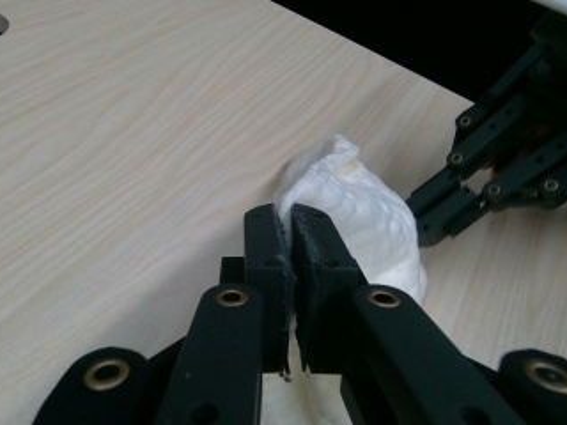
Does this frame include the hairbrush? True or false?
False.
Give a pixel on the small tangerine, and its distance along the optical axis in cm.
Not in the image.
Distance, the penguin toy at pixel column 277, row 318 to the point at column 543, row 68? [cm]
Not found.
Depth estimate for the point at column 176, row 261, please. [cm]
20.8
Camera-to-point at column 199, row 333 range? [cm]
6.3
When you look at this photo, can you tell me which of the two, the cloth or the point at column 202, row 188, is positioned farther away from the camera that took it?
point at column 202, row 188
